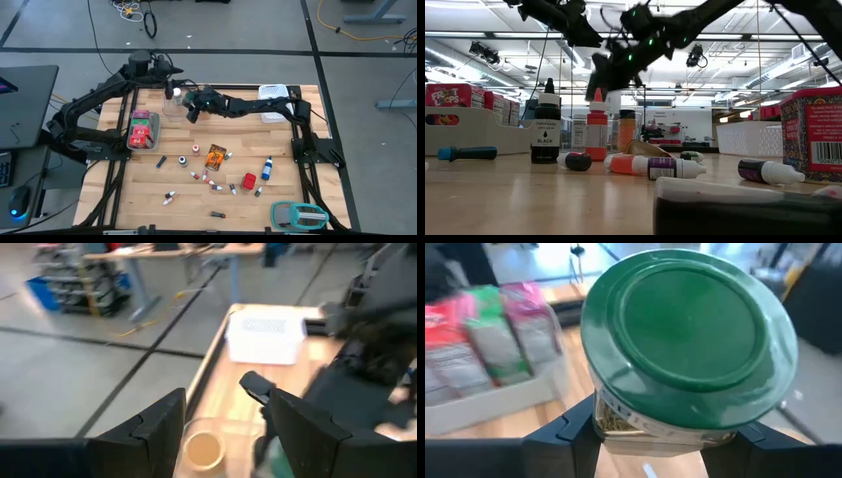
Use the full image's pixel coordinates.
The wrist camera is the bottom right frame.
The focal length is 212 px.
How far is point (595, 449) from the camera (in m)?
0.084
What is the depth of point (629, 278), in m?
0.065
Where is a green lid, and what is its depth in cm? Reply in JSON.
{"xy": [686, 355], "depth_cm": 5.6}
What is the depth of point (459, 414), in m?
0.247
